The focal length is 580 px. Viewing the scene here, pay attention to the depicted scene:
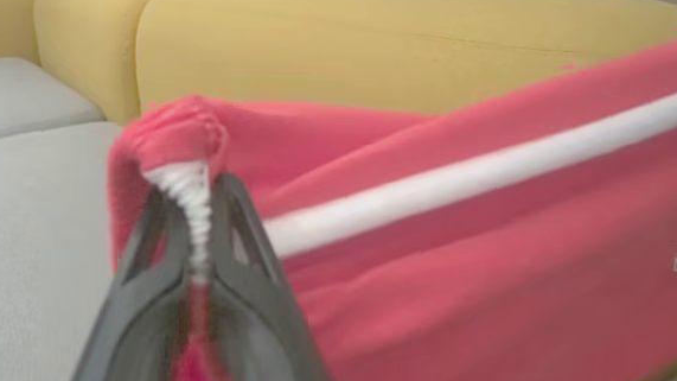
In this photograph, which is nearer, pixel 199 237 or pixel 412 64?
pixel 199 237

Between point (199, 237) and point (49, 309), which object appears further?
point (49, 309)

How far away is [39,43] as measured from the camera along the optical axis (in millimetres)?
2177

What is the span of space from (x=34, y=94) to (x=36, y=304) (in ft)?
3.883

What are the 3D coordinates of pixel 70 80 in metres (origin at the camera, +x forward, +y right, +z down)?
(1.854, -0.916, -0.380)

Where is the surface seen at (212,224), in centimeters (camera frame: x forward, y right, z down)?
(8.6, -1.9, 0.5)

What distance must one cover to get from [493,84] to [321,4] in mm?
339

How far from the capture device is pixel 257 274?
81 mm

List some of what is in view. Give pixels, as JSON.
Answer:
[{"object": "red garment", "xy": [500, 306]}]

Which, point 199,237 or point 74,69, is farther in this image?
point 74,69

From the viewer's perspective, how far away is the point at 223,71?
1000 millimetres

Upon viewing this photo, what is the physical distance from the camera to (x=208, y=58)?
103.7 centimetres

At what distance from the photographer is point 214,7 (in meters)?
1.060

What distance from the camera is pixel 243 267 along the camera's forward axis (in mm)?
81

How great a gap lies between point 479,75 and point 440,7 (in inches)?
5.14

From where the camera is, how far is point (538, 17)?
0.619m

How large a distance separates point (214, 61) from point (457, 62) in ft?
1.716

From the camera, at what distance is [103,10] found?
57.51 inches
